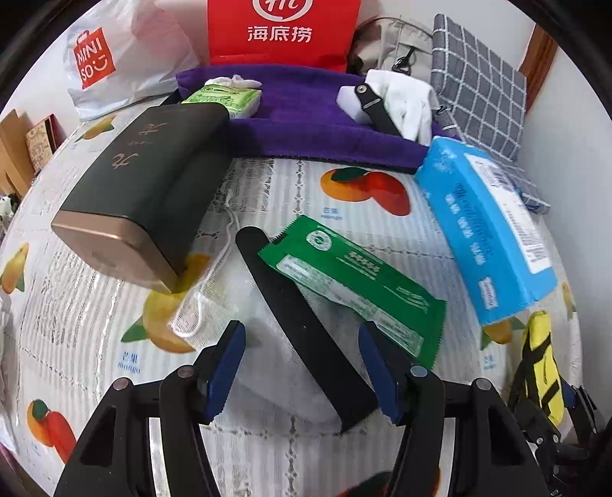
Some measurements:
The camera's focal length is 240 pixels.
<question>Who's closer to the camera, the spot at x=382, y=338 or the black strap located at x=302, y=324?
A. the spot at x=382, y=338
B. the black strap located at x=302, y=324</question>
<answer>A</answer>
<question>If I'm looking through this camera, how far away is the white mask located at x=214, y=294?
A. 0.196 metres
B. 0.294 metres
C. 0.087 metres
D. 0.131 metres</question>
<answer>D</answer>
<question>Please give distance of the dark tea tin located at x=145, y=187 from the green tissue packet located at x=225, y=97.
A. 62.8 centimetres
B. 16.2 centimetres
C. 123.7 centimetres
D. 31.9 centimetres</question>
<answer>B</answer>
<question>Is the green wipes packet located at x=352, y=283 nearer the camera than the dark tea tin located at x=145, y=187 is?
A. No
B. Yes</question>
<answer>A</answer>
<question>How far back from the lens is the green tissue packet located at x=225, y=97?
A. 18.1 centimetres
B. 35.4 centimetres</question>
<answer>A</answer>
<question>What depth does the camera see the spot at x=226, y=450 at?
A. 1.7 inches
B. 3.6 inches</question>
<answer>B</answer>
